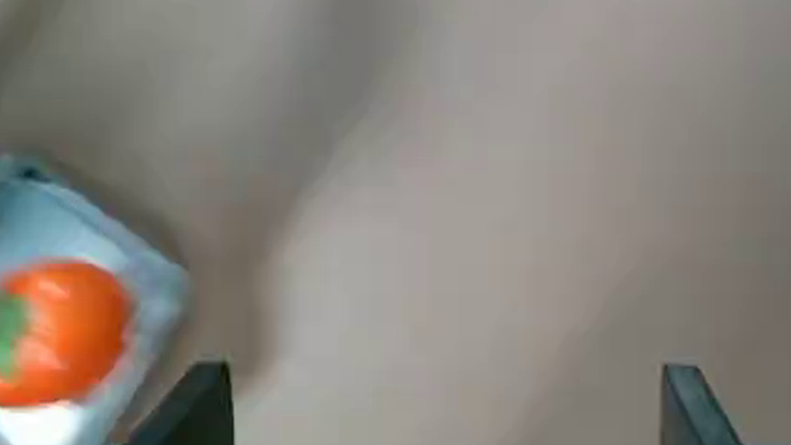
Question: Distance of the tomato at pixel x=49, y=330 from the lens (inches)? No need to be exact. Tell me briefly.
Answer: Roughly 16 in from the viewpoint.

Question: Looking at the image, does the tomato at pixel x=49, y=330 sit to the right of the end effector?
Answer: no

